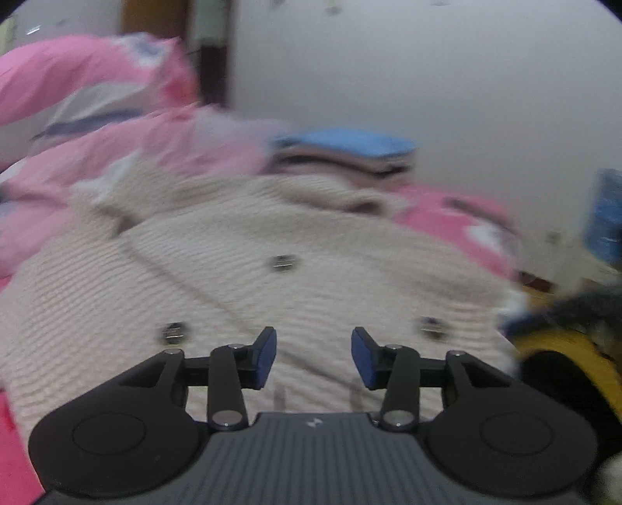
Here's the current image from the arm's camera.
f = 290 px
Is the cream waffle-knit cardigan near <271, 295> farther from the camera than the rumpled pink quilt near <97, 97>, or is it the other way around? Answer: the rumpled pink quilt
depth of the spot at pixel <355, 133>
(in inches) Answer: 26.4 inches
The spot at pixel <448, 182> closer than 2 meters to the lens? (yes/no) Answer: yes
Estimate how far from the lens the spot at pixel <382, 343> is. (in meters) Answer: 0.223 meters
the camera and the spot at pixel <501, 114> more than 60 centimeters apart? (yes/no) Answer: yes
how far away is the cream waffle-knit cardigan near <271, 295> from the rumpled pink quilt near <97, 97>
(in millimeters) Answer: 592 millimeters
